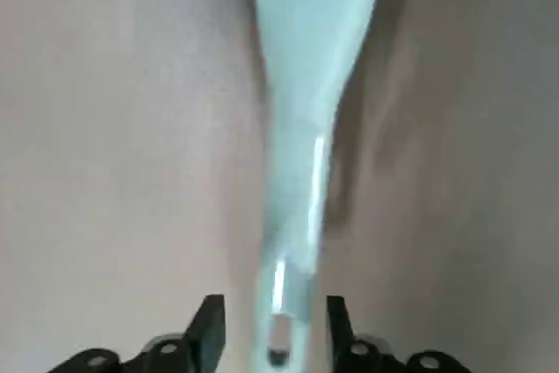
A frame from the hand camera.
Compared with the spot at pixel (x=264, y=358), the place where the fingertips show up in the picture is higher.
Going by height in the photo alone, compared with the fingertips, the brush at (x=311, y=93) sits higher.
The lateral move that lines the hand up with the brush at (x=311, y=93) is 13mm right.
